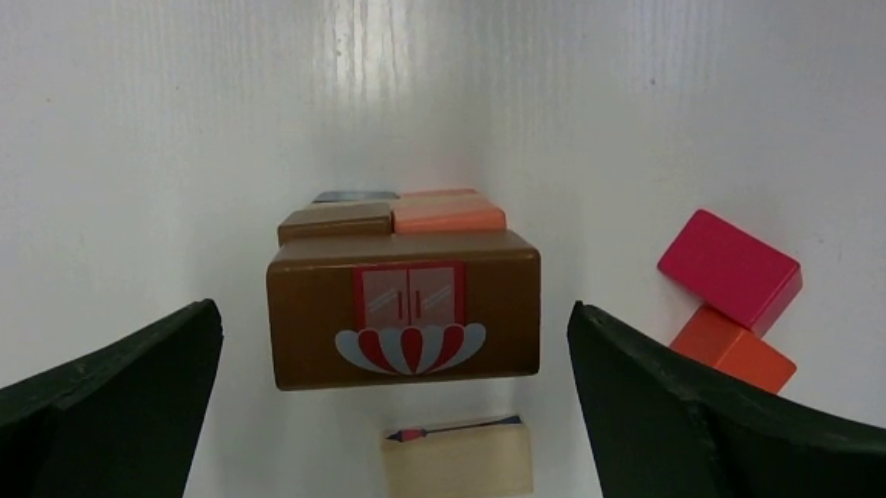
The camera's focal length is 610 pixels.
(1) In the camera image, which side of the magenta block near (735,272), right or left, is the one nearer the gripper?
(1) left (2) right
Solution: 1
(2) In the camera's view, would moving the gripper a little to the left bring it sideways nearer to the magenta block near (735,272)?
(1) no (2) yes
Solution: 1
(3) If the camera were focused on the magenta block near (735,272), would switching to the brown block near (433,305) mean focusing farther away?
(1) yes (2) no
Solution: 2
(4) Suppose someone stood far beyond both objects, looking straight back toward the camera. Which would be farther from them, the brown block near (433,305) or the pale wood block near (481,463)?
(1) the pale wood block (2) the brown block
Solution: 2
